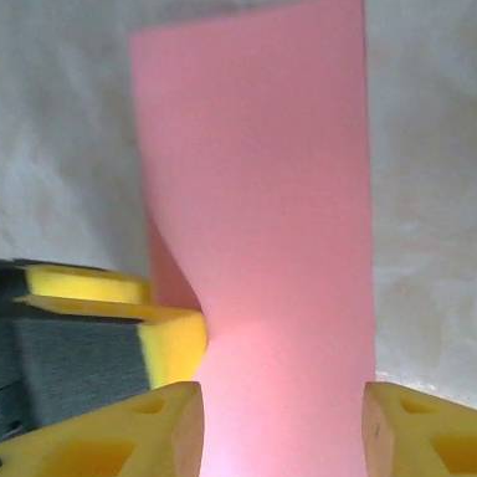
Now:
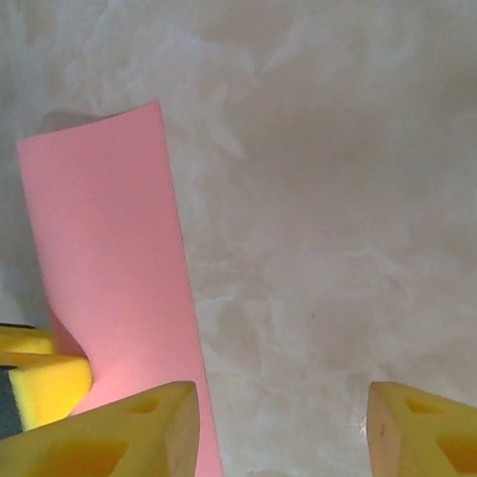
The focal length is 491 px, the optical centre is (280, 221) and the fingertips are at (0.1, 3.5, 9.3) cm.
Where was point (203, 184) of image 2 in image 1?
[400, 124]
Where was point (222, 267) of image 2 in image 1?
[407, 232]
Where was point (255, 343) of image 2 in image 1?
[438, 330]
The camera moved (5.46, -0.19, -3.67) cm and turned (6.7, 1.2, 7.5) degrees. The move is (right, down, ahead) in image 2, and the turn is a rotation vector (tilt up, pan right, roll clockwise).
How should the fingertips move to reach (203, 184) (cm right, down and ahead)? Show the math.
Same point in image 1: (400, 124)
Lens distortion: small
Corrected for the turn = (400, 124) rotated by (-6.7, -1.2, -7.5) degrees = (378, 169)
Parallax in x = 378 - 203 = 175 px
Pixels from centre = 378 - 280 = 98 px
Depth = (focal length * move right - pixels from centre * move ahead) / parallax = (491 * 5.46 - 98 * (-3.67)) / 175 = (2680.86 - (-359.66)) / 175 = 3040.52 / 175 = 17.4 cm
Right of the camera = (x - centre x) * depth / focal length = (203 - 280) * 17.4 / 491 = -2.7 cm
Down from the camera = (y - centre y) * depth / focal length = (184 - 221) * 17.4 / 491 = -1.3 cm
From the fingertips = (right, down, depth) - fingertips = (-2.7, -1.3, 17.4) - (0.1, 3.5, 9.3) = (-2.8, -4.8, 8.1) cm
Between the fingers? no
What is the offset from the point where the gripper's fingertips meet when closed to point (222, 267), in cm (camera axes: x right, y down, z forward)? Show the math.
Same point in image 1: (407, 232)
Lens distortion: small
Corrected for the turn = (407, 232) rotated by (-6.7, -1.2, -7.5) degrees = (401, 273)
Parallax in x = 401 - 222 = 179 px
Pixels from centre = 401 - 280 = 121 px
Depth = (focal length * move right - pixels from centre * move ahead) / parallax = (491 * 5.46 - 121 * (-3.67)) / 179 = (2680.86 - (-444.07)) / 179 = 3124.93 / 179 = 17.5 cm
Right of the camera = (x - centre x) * depth / focal length = (222 - 280) * 17.5 / 491 = -2.1 cm
Down from the camera = (y - centre y) * depth / focal length = (267 - 221) * 17.5 / 491 = 1.6 cm
From the fingertips = (right, down, depth) - fingertips = (-2.1, 1.6, 17.5) - (0.1, 3.5, 9.3) = (-2.2, -1.9, 8.2) cm
Between the fingers? no
